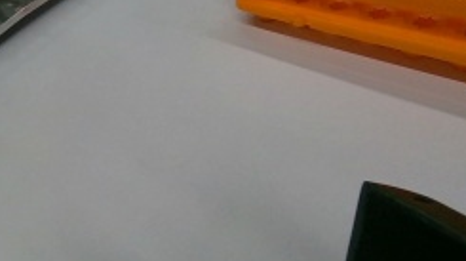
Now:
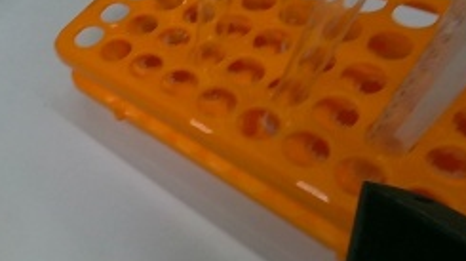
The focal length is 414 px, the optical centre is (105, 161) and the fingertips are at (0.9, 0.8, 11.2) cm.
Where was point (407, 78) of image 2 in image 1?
out of view
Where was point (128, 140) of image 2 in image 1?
[304, 51]
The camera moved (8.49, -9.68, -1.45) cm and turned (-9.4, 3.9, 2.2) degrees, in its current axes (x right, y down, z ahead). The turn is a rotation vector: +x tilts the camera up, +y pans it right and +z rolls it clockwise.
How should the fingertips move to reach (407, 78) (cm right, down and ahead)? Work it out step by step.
Match in image 1: out of view, so can't triangulate
Depth ≈ 14.2 cm
Right of the camera ≈ 10.5 cm
Down from the camera ≈ -2.9 cm
From the fingertips = (right, down, depth) - fingertips = (10.5, -2.9, 14.2) - (0.9, 0.8, 11.2) = (9.6, -3.7, 3.0) cm
If I closed now, would that point be between the fingertips? no
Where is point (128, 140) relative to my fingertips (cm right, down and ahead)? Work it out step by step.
Match in image 1: (304, 51)
Lens distortion: small
Corrected for the turn = (304, 51) rotated by (9.4, -3.9, -2.2) degrees = (275, -29)
Parallax in y = -29 - 140 = -169 px
Pixels from centre = -29 - 161 = -190 px
Depth = (focal length × move down - pixels from centre × move ahead) / parallax = (414 × (-9.68) - (-190) × (-1.45)) / (-169) = (-4007.52 - 275.5) / (-169) = -4283.02 / (-169) = 25.3 cm
Right of the camera = (x - centre x) × depth / focal length = (128 - 105) × 25.3 / 414 = 1.4 cm
Down from the camera = (y - centre y) × depth / focal length = (140 - 161) × 25.3 / 414 = -1.3 cm
From the fingertips = (right, down, depth) - fingertips = (1.4, -1.3, 25.3) - (0.9, 0.8, 11.2) = (0.5, -2.1, 14.1) cm
If I closed now, would that point be between the fingertips? no
